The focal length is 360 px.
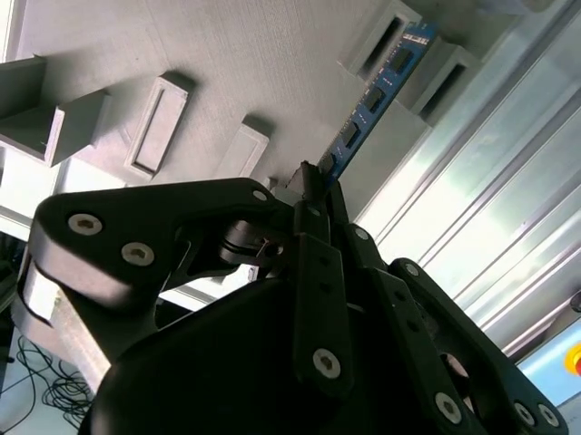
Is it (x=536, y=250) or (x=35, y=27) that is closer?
(x=35, y=27)

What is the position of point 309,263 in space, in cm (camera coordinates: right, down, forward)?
(0.5, 1.2, 9.1)

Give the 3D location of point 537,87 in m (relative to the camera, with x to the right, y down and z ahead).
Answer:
(0.134, -0.069, 0.192)

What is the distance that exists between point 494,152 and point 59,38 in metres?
0.25

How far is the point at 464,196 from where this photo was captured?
0.23 meters

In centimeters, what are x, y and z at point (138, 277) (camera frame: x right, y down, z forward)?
(-2.9, 1.2, 7.0)

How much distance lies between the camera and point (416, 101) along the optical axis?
0.557 ft

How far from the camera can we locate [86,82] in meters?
0.19

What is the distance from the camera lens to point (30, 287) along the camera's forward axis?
0.08 meters

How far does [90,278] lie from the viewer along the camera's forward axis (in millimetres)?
69

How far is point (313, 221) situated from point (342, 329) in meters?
0.05

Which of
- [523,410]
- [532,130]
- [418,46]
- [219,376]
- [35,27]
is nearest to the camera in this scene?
[219,376]

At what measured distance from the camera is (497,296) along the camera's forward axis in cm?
26.6

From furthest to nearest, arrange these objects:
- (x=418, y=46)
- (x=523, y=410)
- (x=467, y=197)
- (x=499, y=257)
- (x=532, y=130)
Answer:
(x=499, y=257) → (x=467, y=197) → (x=532, y=130) → (x=418, y=46) → (x=523, y=410)

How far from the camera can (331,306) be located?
0.267ft

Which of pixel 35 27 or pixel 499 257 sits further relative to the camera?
pixel 499 257

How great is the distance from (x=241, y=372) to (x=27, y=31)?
0.21m

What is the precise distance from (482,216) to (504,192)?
0.064ft

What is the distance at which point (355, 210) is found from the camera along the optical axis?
0.23 m

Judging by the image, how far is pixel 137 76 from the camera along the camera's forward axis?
0.623 ft

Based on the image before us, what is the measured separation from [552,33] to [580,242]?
14.1 centimetres

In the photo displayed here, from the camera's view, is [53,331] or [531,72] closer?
[53,331]

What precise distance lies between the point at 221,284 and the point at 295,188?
0.462 ft
